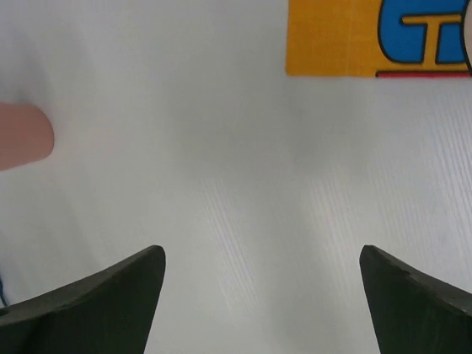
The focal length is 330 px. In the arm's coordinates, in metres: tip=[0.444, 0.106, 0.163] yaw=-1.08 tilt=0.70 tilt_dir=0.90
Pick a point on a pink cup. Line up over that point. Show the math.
Pink cup: pixel (27, 135)
Going straight down, the gripper lands at: (315, 191)
Offset right in the picture: about -0.284 m
Offset up in the picture: about 0.041 m
Picture right, in the arm's axes = (cos(yaw), sin(yaw)) = (cos(-1.08), sin(-1.08)) = (0.471, -0.882)
Picture up, in the arm's axes = (-sin(yaw), cos(yaw)) = (0.882, 0.471)
Move = offset right * picture right + offset up * picture up = -0.284 * (0.471, -0.882) + 0.041 * (0.882, 0.471) = (-0.098, 0.270) m
Target = tip + move = (0.444, 0.106) + (-0.098, 0.270) = (0.346, 0.376) m
Distance to move = sqrt((-0.098)^2 + 0.270^2) = 0.287 m
Lined up to begin with (within 0.02 m)? 0.287 >= 0.02, so no
